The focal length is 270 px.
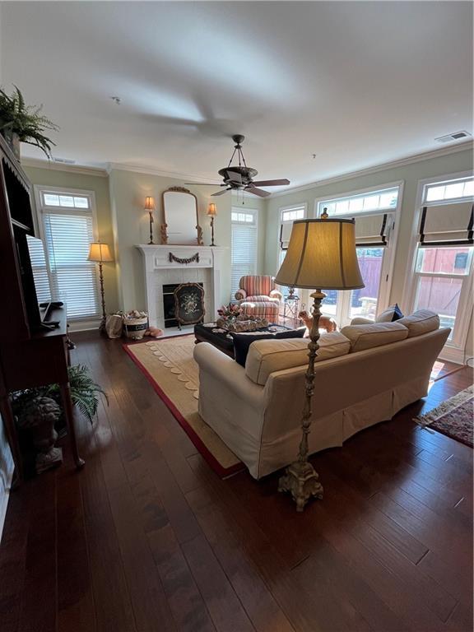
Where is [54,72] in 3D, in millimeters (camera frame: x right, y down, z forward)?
(-1465, -1961, 2195)

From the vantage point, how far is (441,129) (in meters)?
3.12

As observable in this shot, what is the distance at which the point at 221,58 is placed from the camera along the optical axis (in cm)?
200

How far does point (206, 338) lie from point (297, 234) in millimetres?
2448

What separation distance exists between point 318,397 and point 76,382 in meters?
1.97

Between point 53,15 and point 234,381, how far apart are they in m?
2.52

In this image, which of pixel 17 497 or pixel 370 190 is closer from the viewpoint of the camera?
pixel 17 497

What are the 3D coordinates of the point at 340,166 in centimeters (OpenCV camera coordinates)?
(171, -247, 452)

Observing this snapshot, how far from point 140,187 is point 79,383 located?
12.1 feet

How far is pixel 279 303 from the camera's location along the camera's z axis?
6324 mm

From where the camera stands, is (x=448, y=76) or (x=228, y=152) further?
(x=228, y=152)

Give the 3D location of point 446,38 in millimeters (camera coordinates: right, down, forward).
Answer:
(1384, -1835, 1805)

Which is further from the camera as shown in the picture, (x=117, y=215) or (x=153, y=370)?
(x=117, y=215)

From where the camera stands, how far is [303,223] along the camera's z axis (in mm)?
1336

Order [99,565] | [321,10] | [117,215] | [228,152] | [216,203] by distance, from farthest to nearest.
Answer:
[216,203] > [117,215] > [228,152] > [321,10] > [99,565]

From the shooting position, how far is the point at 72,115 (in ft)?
9.52

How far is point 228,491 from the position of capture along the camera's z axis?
67.6 inches

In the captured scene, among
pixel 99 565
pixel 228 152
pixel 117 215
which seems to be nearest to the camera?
pixel 99 565

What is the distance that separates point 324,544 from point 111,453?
154cm

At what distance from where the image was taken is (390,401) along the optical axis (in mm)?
2398

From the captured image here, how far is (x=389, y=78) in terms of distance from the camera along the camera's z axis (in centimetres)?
222

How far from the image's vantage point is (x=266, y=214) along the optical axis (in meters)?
6.90

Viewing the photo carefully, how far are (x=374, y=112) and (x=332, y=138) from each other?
27.0 inches
